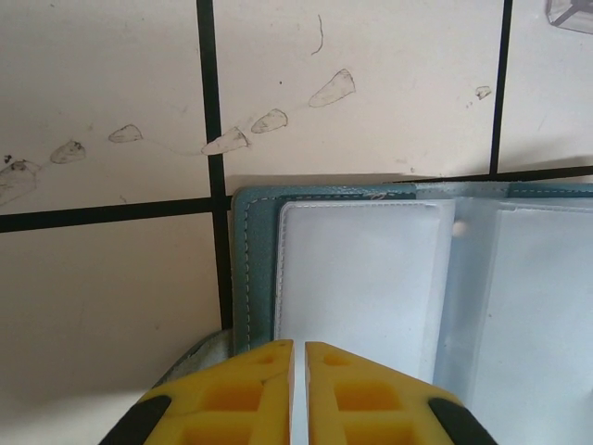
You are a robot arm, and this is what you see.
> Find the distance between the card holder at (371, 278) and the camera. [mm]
113 millimetres
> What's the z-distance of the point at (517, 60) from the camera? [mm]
127 millimetres
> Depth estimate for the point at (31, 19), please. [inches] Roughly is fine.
3 inches
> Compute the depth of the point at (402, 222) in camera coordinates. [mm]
112 millimetres
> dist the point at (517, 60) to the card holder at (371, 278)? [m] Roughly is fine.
0.09 metres
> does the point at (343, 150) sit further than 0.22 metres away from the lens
no
